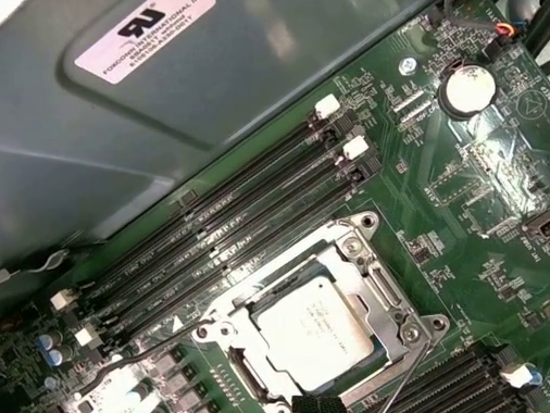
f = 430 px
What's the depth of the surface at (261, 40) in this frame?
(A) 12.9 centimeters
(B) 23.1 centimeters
A

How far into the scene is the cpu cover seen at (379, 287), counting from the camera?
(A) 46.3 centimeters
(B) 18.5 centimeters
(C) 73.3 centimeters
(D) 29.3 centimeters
B

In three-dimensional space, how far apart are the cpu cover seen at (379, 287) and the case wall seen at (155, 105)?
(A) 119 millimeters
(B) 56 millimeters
A

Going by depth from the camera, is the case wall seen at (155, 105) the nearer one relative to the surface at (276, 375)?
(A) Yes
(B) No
A

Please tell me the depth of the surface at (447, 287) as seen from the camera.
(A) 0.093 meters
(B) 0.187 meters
B

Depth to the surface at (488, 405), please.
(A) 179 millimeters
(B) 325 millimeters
A

